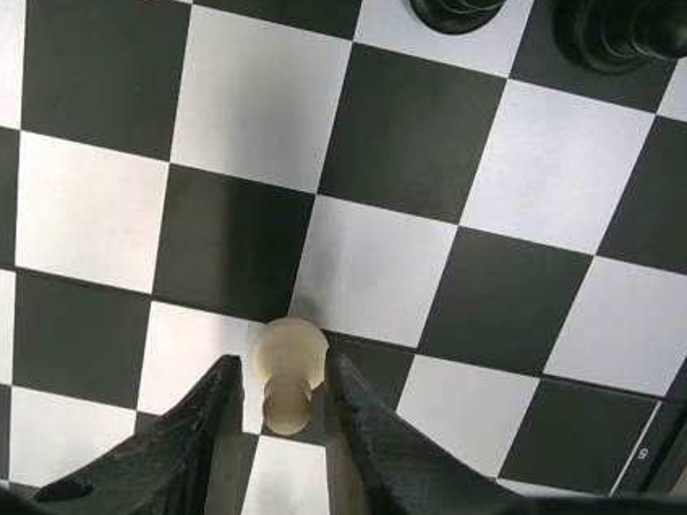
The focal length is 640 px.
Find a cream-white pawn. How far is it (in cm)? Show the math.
Location: (287, 357)
Edge pixels: (277, 432), (293, 318)
Size in the image = sqrt((293 - 277)^2 + (432 - 318)^2) = 115 px
Physical size: about 2.9 cm
Distance from the camera = focal length * physical size / size in the image = 640 * 2.9 / 115 = 16.1 cm
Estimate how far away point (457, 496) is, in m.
0.073
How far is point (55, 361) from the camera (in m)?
0.173
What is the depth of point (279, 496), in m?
0.190
